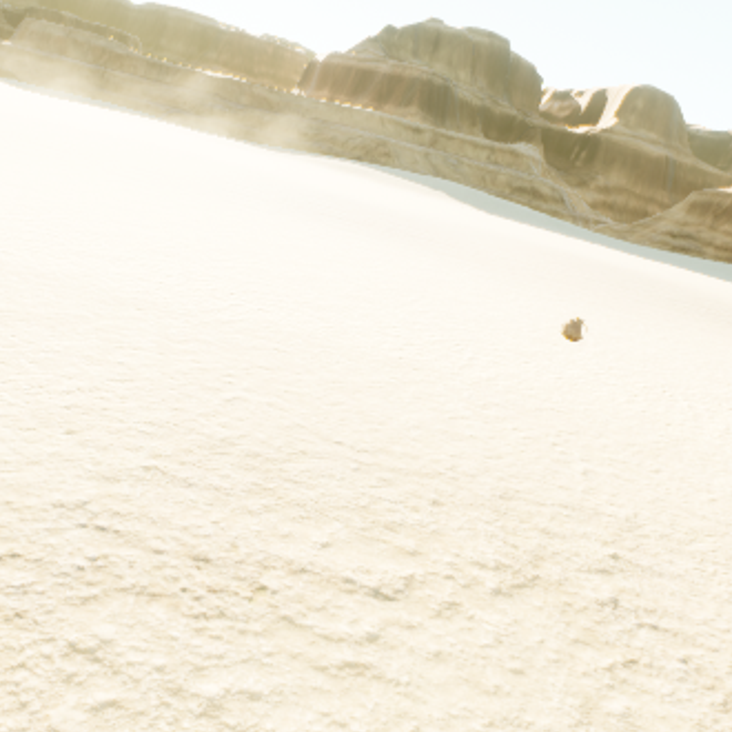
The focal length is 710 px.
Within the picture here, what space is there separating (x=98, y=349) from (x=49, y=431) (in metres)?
1.99

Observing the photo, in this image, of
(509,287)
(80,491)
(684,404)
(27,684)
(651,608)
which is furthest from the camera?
(509,287)

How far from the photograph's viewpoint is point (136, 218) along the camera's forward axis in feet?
49.0

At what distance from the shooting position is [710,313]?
28.9 metres

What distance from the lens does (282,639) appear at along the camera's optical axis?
12.6ft

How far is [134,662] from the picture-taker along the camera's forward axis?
11.0ft

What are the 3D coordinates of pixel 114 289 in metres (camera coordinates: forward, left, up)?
(9.19, 3.40, 1.05)

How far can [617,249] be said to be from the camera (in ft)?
223

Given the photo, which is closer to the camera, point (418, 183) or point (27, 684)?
point (27, 684)

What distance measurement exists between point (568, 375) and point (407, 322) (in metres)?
2.71

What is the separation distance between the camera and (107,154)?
27.8m

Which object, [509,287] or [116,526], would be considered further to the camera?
[509,287]

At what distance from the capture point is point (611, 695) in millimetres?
4294

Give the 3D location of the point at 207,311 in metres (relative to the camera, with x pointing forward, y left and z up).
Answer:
(9.43, 2.18, 0.76)

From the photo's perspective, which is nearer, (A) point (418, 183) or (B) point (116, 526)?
(B) point (116, 526)

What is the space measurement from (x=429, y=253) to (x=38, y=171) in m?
12.2

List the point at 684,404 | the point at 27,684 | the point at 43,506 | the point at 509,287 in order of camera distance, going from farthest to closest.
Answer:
the point at 509,287, the point at 684,404, the point at 43,506, the point at 27,684

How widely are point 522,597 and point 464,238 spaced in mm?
29769

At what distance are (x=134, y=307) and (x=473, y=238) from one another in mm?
28077

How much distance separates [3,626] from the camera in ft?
10.8

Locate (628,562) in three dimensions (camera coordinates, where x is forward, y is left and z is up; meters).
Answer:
(5.98, -2.03, -1.51)

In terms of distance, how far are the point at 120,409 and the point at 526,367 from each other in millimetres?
7301

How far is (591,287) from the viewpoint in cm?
2673
